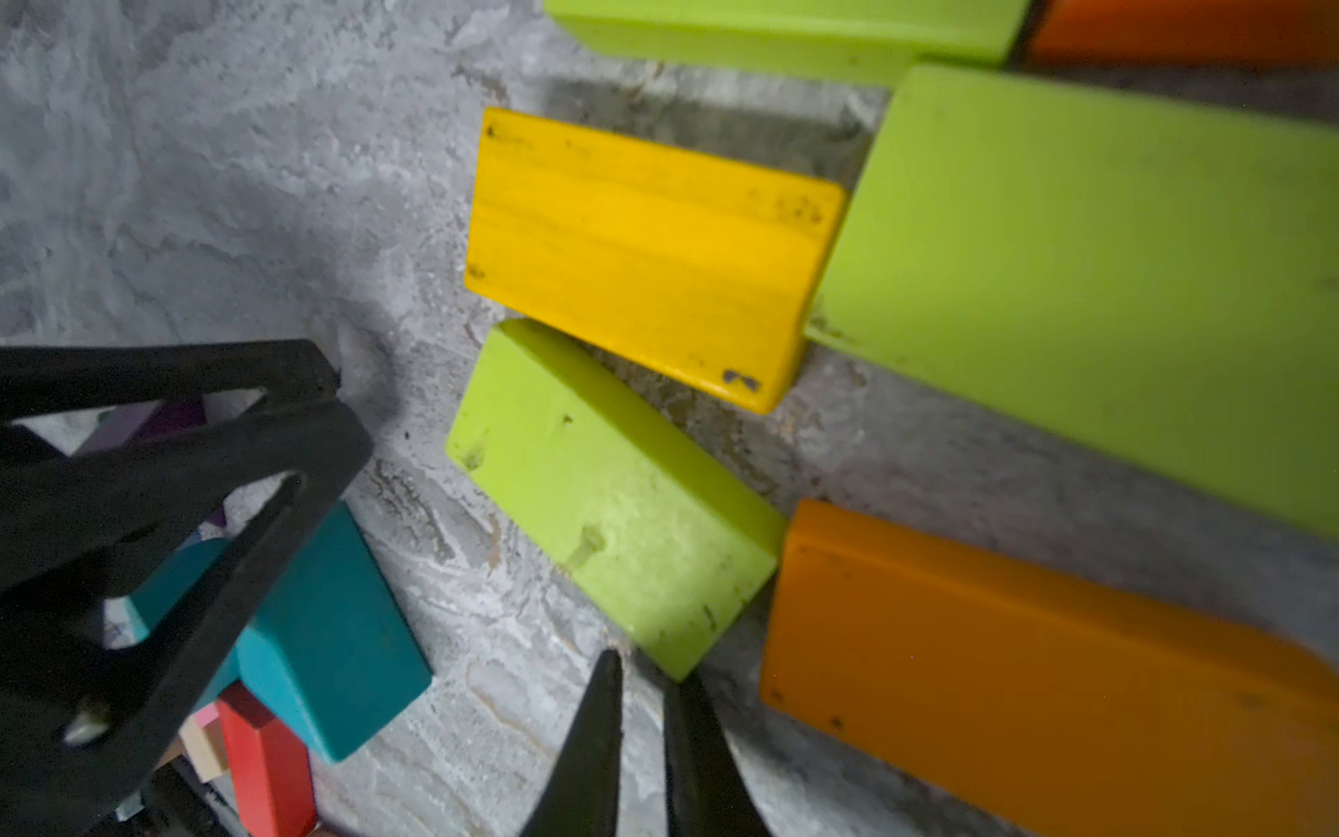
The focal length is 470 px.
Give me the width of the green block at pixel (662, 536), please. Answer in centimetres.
3.2
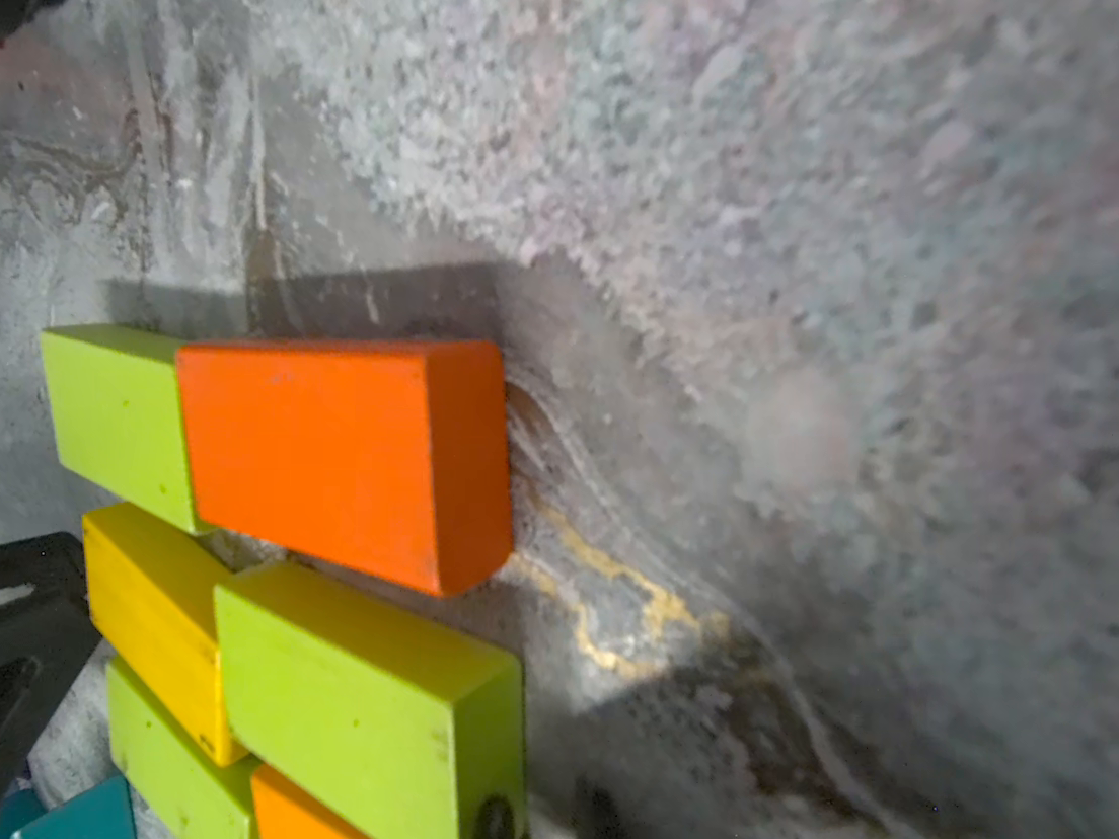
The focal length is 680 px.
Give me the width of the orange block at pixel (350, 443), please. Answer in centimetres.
2.7
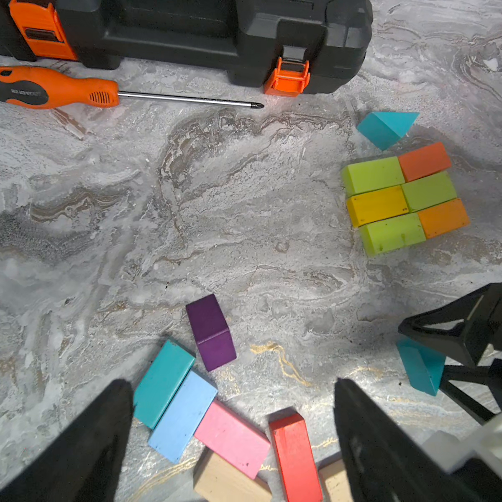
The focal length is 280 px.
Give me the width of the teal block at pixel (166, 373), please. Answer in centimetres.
2.9
